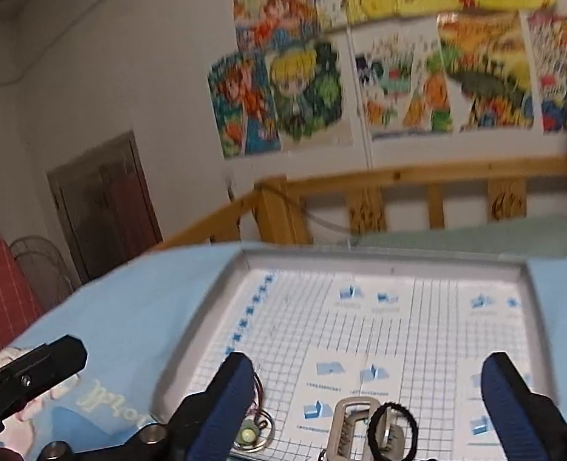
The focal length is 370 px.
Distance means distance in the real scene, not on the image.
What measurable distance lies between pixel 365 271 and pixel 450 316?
117 millimetres

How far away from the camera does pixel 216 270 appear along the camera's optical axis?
1.705 ft

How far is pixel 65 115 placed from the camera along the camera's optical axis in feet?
5.896

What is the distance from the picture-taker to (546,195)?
0.929m

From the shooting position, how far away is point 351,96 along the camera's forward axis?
1.131 metres

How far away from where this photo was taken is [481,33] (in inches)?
34.85

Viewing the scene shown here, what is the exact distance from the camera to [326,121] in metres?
1.195

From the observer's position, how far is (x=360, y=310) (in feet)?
1.282

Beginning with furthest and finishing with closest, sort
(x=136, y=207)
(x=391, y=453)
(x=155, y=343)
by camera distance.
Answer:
(x=136, y=207) > (x=155, y=343) > (x=391, y=453)

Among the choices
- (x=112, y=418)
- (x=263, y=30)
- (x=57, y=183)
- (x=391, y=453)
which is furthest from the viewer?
(x=57, y=183)

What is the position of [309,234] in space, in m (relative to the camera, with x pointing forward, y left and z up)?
(1.325, -0.093, -0.015)

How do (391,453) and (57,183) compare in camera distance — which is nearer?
(391,453)

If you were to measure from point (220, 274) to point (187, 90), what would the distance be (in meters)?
1.160

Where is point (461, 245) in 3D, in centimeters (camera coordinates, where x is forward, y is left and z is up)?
(90.5, -46.6, -3.6)

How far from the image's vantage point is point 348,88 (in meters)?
1.127

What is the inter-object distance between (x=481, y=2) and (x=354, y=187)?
2.384ft

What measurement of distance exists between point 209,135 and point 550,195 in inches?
48.39

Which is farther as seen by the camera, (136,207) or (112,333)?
(136,207)

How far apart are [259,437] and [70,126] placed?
6.799 feet

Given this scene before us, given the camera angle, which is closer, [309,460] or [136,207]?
[309,460]

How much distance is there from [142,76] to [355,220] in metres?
1.116

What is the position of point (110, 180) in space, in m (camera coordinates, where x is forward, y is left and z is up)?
(1.776, 0.902, 0.265)

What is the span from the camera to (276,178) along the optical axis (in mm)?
1324
